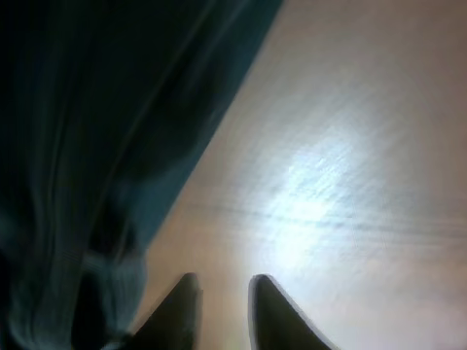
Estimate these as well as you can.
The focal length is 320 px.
Input: Is 41 millimetres more than the distance from the fingertips to the dark cloth located at (72,103)?
[A] No
[B] Yes
Output: [A] No
